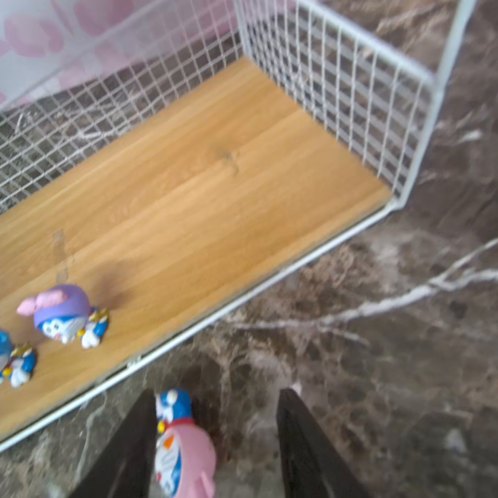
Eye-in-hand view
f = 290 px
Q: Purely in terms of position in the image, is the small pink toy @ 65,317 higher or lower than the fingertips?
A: higher
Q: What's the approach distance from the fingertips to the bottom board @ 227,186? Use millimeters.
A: approximately 141 mm
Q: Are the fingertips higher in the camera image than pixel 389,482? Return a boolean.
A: true
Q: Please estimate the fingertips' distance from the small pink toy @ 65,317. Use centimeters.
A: approximately 10.3 cm
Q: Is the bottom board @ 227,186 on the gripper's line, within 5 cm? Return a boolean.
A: true
